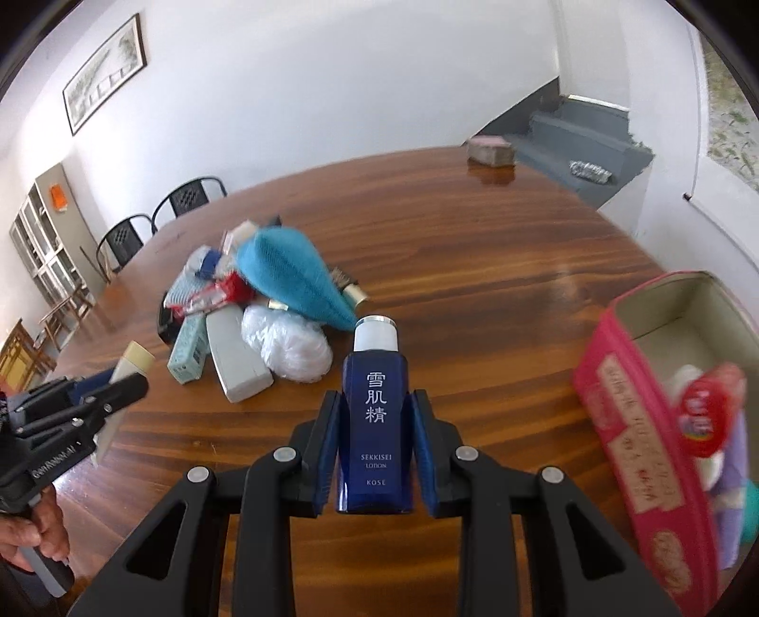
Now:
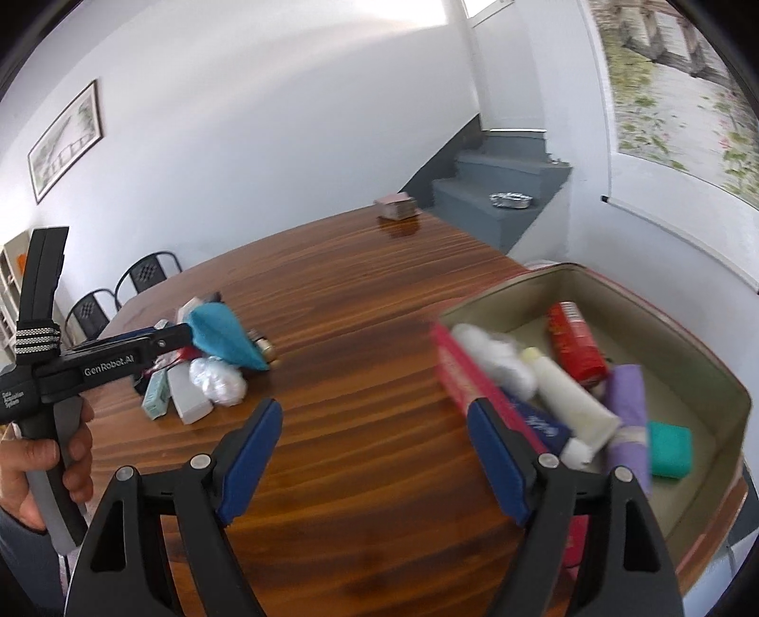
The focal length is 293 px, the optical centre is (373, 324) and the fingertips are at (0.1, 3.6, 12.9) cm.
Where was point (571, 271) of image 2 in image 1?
[708, 283]
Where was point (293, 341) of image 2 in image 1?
[396, 292]
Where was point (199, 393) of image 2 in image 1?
[255, 360]
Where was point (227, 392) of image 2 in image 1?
[300, 366]
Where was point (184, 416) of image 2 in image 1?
[230, 391]
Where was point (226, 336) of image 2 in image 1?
[309, 279]
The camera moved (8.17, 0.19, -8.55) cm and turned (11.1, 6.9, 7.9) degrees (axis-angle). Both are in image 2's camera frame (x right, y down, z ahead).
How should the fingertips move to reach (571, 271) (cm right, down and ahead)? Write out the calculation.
In image 1: (708, 283)
Lens distortion: too large to triangulate
Depth ~ 24.3 cm
Right of the camera ~ 20.1 cm
Down from the camera ~ -5.4 cm
Offset = (right, down, depth) - fingertips = (20.1, -5.4, 24.3) - (0.1, 3.6, 12.9) = (20.0, -9.0, 11.4) cm
Is that point where the fingertips would close? no
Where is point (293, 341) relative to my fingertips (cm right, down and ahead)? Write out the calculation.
In image 1: (396, 292)
Lens distortion: small
Without the rotation = (396, 292) rotated by (-11.1, -6.9, -7.9) degrees = (360, 348)
Disparity in x = 360 - 293 = 67 px
Pixels from centre = 360 - 373 = -13 px
Depth = (focal length * move right - pixels from centre * move ahead) / disparity = (293 * 8.17 - (-13) * (-8.55)) / 67 = (2393.81 - 111.15) / 67 = 2282.66 / 67 = 34.1 cm
Right of the camera ~ -9.5 cm
Down from the camera ~ 1.9 cm
Offset = (right, down, depth) - fingertips = (-9.5, 1.9, 34.1) - (0.1, 3.6, 12.9) = (-9.6, -1.7, 21.2) cm
Is that point where the fingertips would close? no
